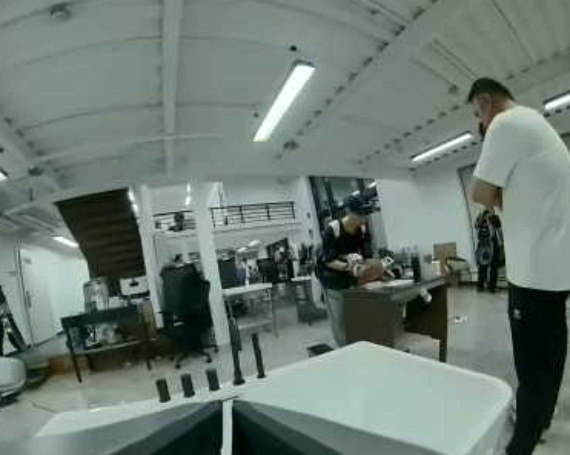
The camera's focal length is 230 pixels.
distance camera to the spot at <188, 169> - 3.5 m
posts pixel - <188, 386>
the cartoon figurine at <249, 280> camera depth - Cartoon figurine not found
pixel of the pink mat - Not found
